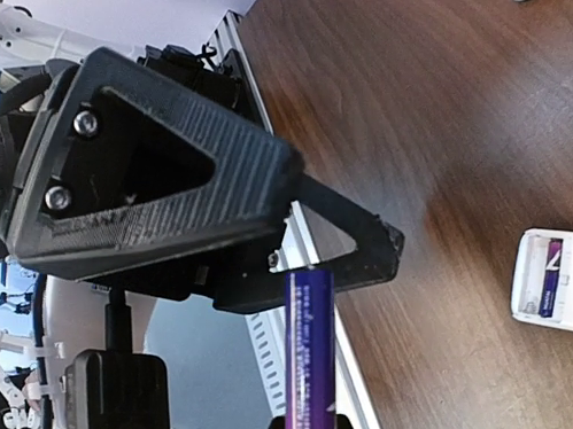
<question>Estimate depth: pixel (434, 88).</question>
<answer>It's 0.278 m away.</answer>
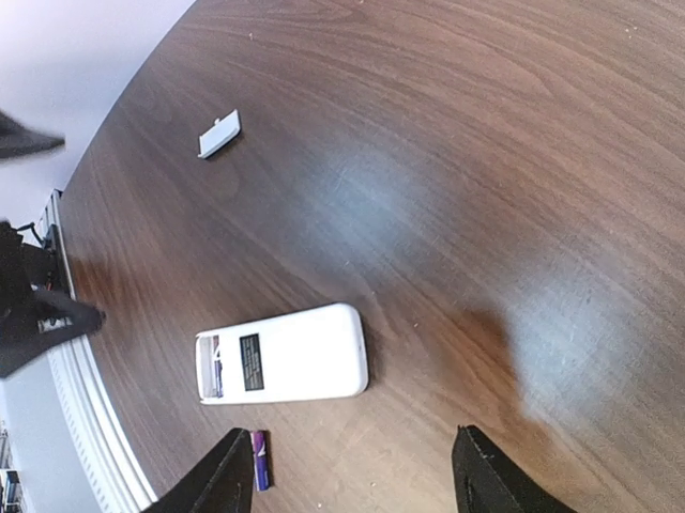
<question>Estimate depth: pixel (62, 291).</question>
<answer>It's 0.408 m away.</answer>
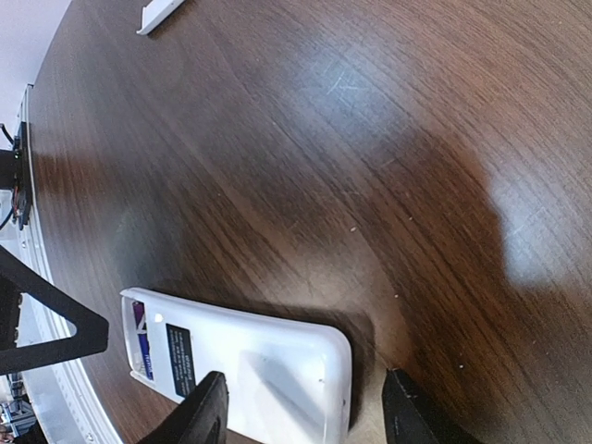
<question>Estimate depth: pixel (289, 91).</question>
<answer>It's 0.119 m away.</answer>
